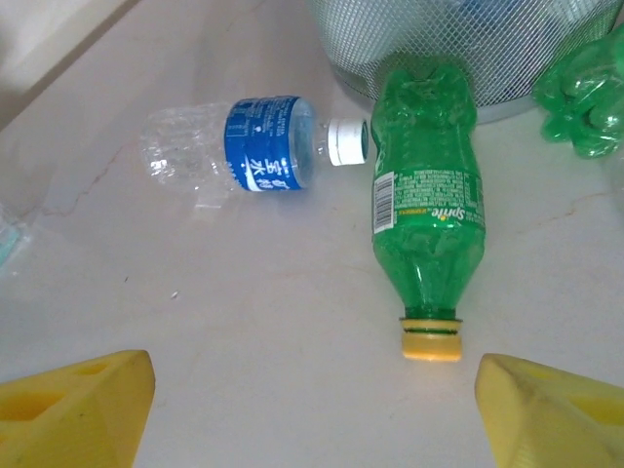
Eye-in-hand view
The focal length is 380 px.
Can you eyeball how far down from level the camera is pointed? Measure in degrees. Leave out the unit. 58
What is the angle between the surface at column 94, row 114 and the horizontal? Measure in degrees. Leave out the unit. 0
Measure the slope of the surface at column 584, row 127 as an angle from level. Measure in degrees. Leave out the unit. 86
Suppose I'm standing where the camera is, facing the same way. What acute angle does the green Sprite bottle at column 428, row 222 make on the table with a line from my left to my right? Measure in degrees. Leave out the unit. 83
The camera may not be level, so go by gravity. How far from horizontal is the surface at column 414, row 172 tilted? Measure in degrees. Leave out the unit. 7
